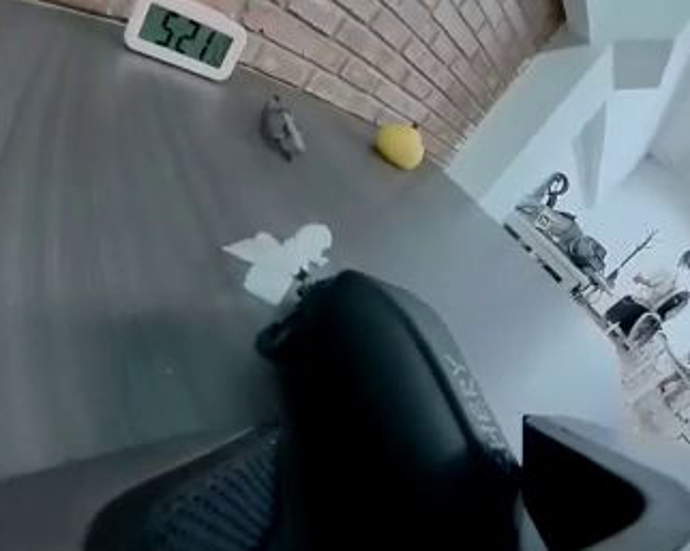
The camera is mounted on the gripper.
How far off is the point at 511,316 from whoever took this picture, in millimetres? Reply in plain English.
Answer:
Looks like 354 mm.
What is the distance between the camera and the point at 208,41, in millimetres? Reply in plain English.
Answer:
The depth is 334 mm.
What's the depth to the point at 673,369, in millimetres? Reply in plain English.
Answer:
Approximately 2642 mm.
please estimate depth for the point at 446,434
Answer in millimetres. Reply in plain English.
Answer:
Somewhere near 100 mm.
